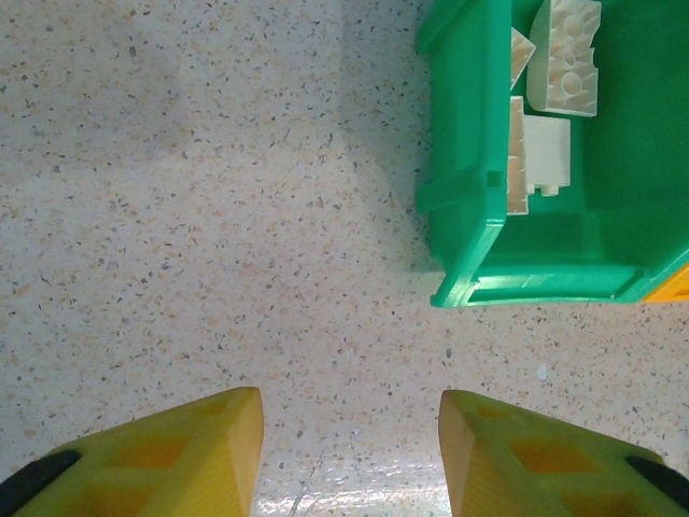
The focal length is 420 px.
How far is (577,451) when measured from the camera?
0.07 metres

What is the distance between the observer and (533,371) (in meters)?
0.25

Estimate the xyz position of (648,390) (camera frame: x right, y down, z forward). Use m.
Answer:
(0.197, 0.086, 0.269)

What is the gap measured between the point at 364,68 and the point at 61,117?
156 millimetres

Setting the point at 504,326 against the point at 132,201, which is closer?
the point at 132,201

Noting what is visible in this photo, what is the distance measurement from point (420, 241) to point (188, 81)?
5.89 inches

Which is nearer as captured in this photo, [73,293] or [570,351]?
[73,293]

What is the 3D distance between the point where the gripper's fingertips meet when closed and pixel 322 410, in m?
0.14

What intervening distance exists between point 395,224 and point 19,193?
0.618 feet

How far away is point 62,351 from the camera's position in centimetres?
20.2

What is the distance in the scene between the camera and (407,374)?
23.7 centimetres

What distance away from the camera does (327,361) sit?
0.23 meters

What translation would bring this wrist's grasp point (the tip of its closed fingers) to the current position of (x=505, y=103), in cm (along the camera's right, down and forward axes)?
(6.3, -9.5, 7.2)

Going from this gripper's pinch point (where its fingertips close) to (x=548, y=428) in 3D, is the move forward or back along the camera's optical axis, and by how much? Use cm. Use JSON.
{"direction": "back", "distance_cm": 2.3}

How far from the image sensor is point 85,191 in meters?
0.20

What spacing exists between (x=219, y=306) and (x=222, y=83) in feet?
0.38

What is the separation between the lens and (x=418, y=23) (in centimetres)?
23.8

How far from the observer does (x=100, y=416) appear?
0.20 meters

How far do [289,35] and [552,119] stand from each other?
0.15m

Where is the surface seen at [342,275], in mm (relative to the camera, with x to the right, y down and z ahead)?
(-1, 9, 229)

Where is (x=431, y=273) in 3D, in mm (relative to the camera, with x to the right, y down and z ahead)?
(49, 9, 240)

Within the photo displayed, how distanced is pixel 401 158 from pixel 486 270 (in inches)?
3.19

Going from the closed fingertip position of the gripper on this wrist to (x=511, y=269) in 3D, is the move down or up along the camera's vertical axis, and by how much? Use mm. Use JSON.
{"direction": "up", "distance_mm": 29}

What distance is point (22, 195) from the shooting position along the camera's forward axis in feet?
0.65

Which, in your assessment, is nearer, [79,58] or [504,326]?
[79,58]
